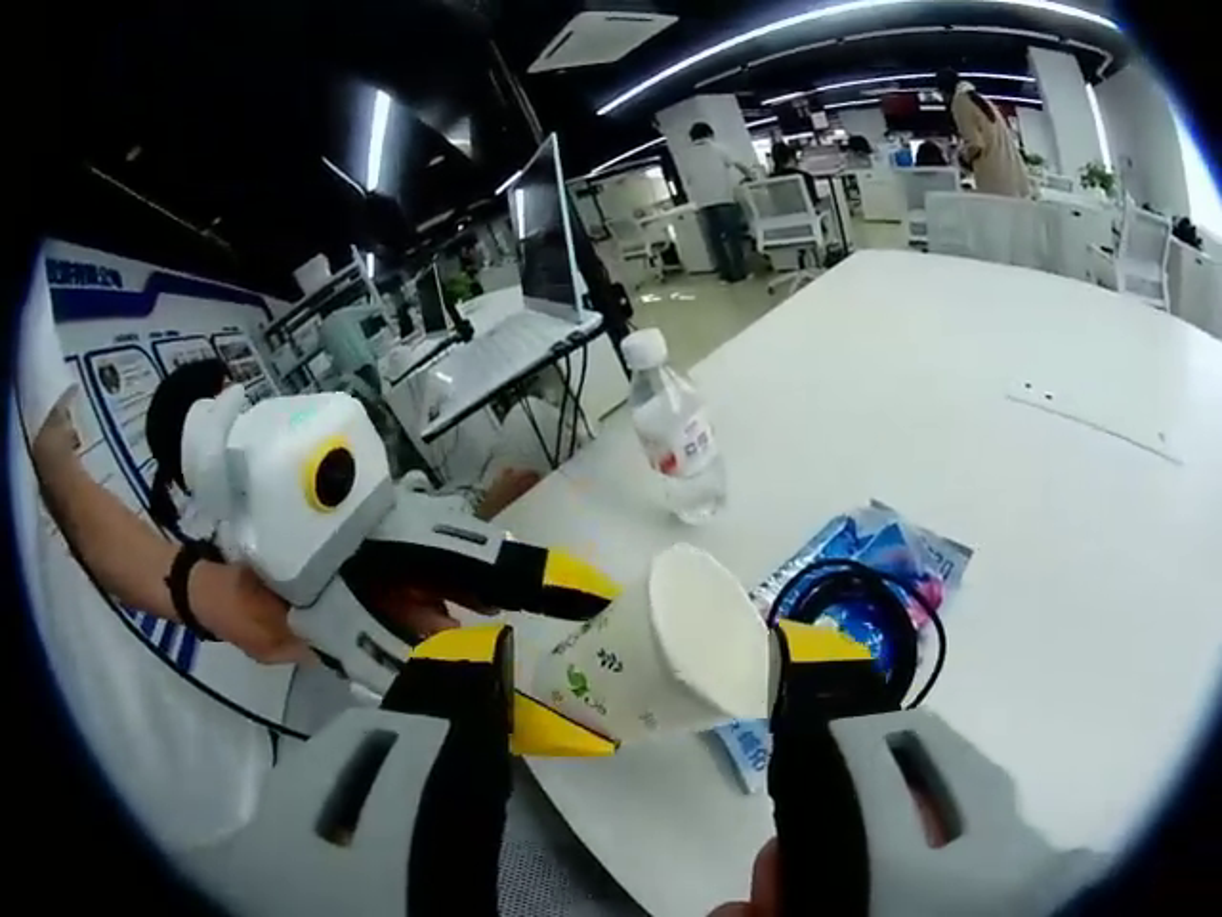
Any idea how wide the bottle is? A rough figure will do. Reply in plain English. 5 cm
the depth at the bottle? A rough figure will do. Reply in plain English. Roughly 30 cm.
Please give distance of the bottle seen at (673,425) from the paper cup seen at (673,660). A rough figure will do. Reply in plain English. Best guess: 22 cm.
